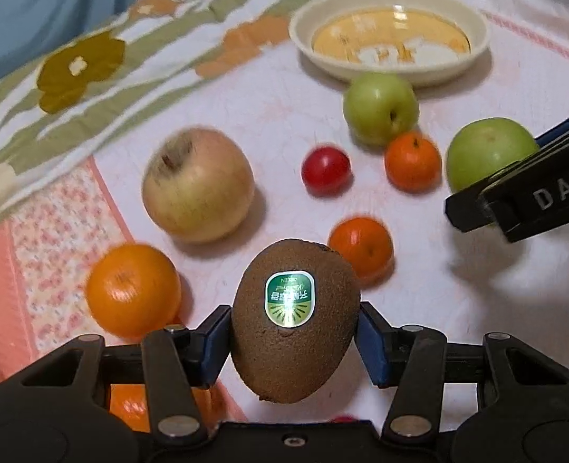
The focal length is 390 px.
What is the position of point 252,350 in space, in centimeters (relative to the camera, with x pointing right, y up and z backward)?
(-1.1, -4.1, -13.2)

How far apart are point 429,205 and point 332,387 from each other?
0.130 m

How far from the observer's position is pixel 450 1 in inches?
13.78

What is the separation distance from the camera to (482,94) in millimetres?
296

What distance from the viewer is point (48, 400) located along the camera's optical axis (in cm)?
6.3

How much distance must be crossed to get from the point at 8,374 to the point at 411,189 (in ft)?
1.036

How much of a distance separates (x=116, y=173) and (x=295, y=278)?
0.826 feet

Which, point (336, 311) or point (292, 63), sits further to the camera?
point (292, 63)

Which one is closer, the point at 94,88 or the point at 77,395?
the point at 77,395

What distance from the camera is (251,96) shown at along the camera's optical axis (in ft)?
1.141

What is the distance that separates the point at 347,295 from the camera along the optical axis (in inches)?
5.46

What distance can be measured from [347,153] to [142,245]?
0.158 metres

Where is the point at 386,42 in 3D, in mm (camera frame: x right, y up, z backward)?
(102, 190, -356)

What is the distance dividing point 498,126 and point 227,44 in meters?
0.745

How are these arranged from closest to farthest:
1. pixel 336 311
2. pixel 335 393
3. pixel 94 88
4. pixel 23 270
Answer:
pixel 336 311
pixel 335 393
pixel 23 270
pixel 94 88

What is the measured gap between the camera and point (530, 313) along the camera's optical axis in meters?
0.188

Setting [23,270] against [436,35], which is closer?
[23,270]

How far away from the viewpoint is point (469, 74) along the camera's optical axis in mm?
315

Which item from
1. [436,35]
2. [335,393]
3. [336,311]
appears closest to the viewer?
[336,311]

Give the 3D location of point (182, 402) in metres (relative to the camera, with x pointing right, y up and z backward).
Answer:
(-0.020, -0.034, -0.072)

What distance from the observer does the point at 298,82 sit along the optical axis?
0.347 meters

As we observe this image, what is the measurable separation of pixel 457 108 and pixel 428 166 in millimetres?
97

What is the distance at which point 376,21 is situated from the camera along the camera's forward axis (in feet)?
1.255
